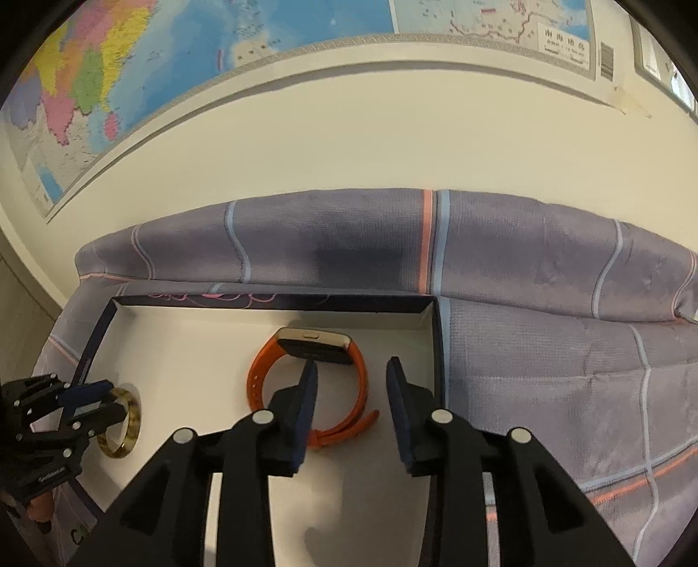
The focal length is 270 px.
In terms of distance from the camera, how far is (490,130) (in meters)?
0.130

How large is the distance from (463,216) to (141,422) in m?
0.281

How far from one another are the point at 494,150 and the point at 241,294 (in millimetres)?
193

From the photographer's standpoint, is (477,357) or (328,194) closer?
(477,357)

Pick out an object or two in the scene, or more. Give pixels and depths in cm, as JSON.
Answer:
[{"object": "orange watch", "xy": [318, 346], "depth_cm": 13.9}]

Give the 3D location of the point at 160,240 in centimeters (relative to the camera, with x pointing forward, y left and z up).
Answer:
(24.2, 21.7, 7.0)

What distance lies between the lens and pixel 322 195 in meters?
0.191

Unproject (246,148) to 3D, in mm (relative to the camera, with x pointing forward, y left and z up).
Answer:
(174, 82, 121)

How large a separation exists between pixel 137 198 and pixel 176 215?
7.4 cm

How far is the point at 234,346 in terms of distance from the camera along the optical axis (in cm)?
16.8

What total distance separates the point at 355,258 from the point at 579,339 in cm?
17.8

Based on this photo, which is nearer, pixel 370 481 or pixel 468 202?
pixel 370 481

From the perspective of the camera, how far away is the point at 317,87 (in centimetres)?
13.1

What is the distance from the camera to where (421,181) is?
0.570ft

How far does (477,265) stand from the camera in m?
0.187

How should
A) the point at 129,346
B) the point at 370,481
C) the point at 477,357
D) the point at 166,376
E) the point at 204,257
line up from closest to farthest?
the point at 370,481 → the point at 477,357 → the point at 166,376 → the point at 129,346 → the point at 204,257

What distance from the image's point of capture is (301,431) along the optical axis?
7.9 cm

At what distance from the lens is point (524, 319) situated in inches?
5.73
